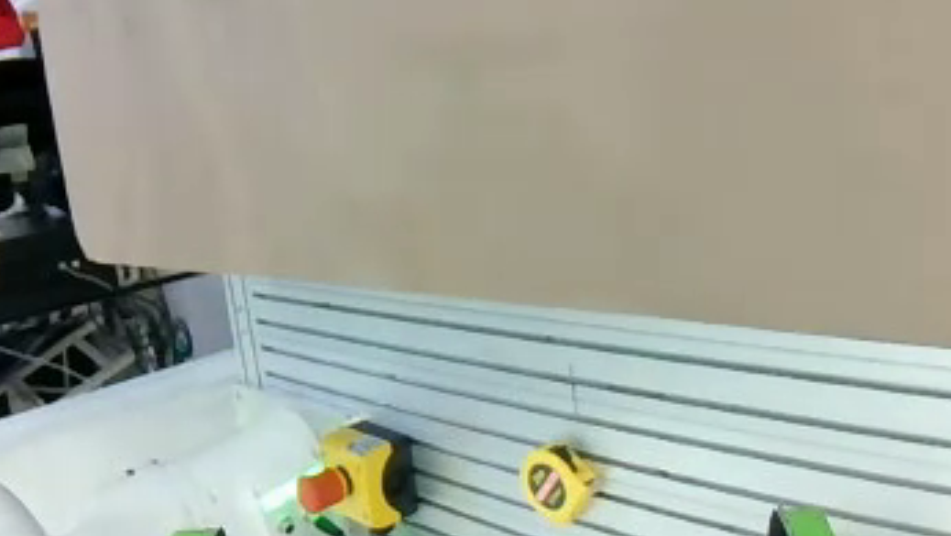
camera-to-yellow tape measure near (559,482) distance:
29.8 inches
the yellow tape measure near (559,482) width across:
2.3 inches
